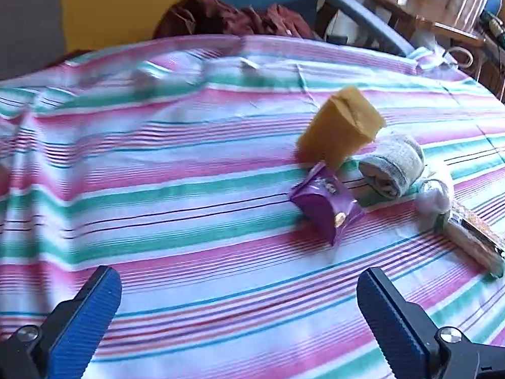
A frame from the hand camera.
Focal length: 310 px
> On screen, must the yellow sponge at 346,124 move down or up to reach the dark red garment at 197,14?
Options: up | down
up
> width of the yellow sponge less than 22mm?
Options: Yes | No
No
> Taking the dark red garment at 197,14 as reference, does the yellow sponge lie to the right or left of it in the picture?
Options: left | right
right
> The dark red garment at 197,14 is the target. Does the yellow sponge need to go farther from the camera or closer to it to reach it? Answer with one word.
Options: closer | farther
farther
